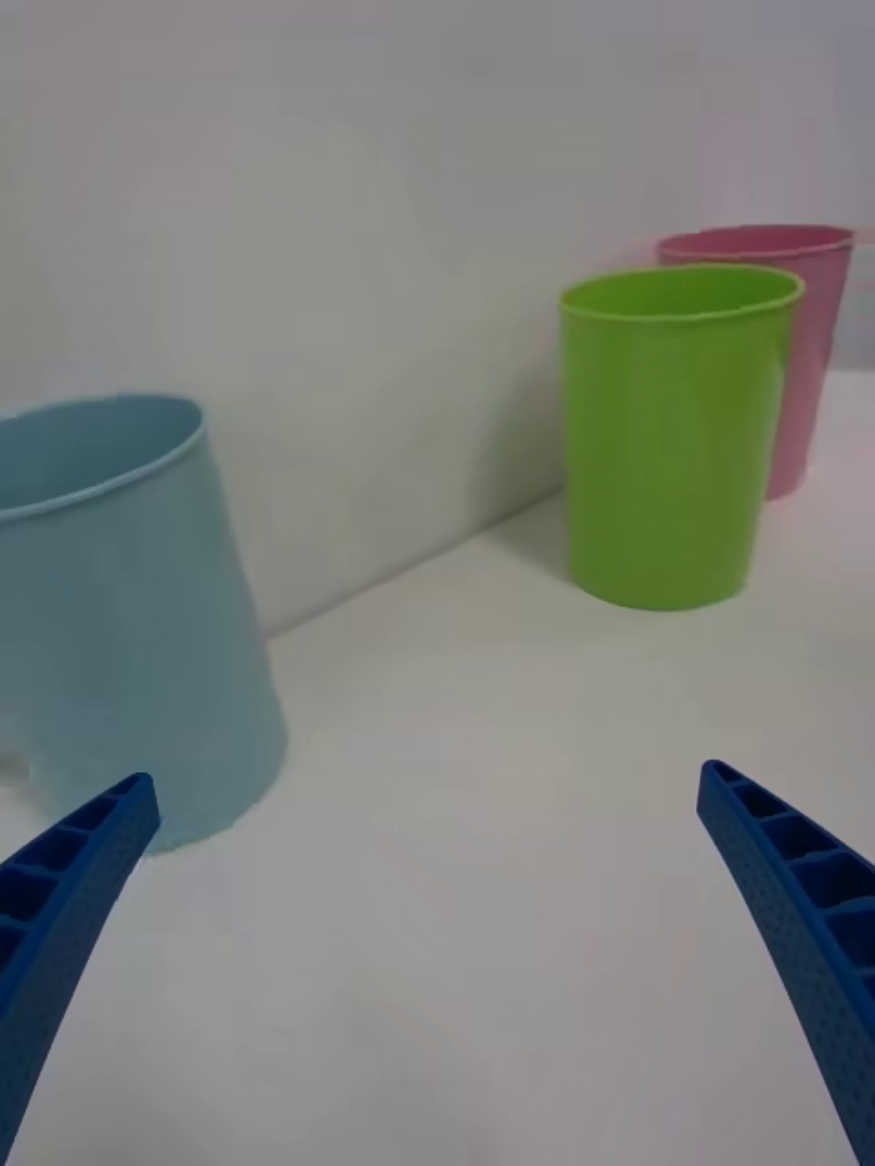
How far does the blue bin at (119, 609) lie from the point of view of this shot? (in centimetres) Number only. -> 33.3
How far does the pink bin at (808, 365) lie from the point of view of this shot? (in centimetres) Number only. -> 61.9
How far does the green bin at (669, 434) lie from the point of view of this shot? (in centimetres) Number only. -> 48.1
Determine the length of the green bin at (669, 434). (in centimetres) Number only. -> 27.1
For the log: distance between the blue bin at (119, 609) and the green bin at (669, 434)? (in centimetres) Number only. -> 35.8
